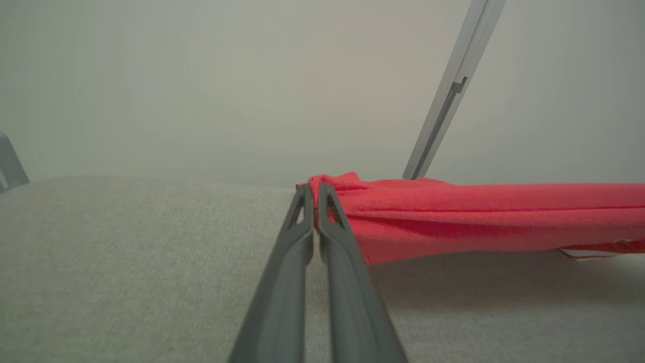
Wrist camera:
Please tell me the depth of the slanted metal post seen at (443, 111) as seen from the camera. Round it. 0.56 metres.
Using depth, how far is the spot at pixel (143, 334) from the slanted metal post seen at (443, 111)? Round it. 0.61 metres.
Are the camera and the spot at pixel (560, 21) separated by more than 0.87 metres? No.
I'd like to know the distance between the spot at pixel (495, 315) and the spot at pixel (247, 123). Round it. 0.50 metres.
Depth to the spot at pixel (206, 120), please. Round it. 0.52 metres.
